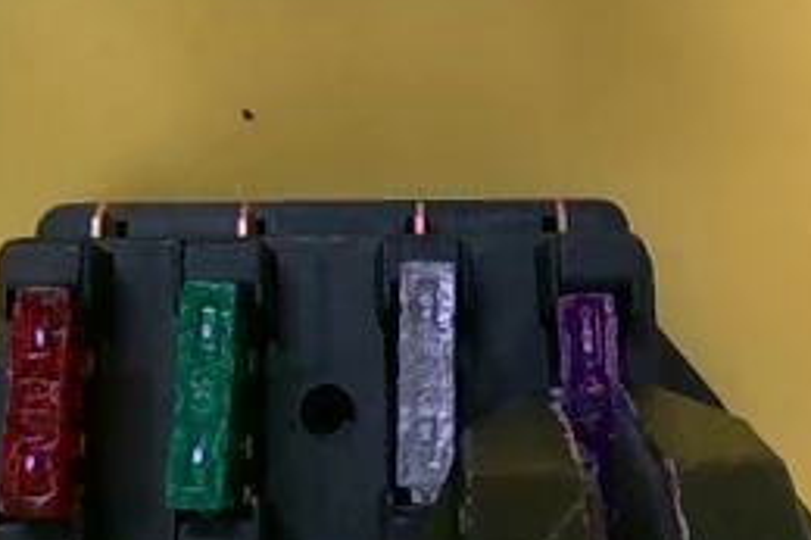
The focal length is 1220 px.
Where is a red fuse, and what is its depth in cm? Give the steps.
Location: (38, 404)
Endpoints: (37, 522), (46, 288)
Apparent size = √((46 - 37)² + (522 - 288)²) = 234 px
True size ≈ 2.3 cm
Depth = focal length × true size / apparent size = 1220 × 2.3 / 234 = 12.0 cm
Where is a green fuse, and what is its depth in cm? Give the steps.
Location: (207, 397)
Endpoints: (201, 511), (211, 283)
Apparent size = √((211 - 201)² + (511 - 283)²) = 228 px
True size ≈ 2.2 cm
Depth = focal length × true size / apparent size = 1220 × 2.2 / 228 = 11.8 cm
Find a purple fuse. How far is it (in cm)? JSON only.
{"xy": [587, 344], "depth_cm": 11.6}
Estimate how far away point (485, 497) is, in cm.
7.5
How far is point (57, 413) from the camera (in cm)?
11.7
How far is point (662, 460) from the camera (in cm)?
7.8
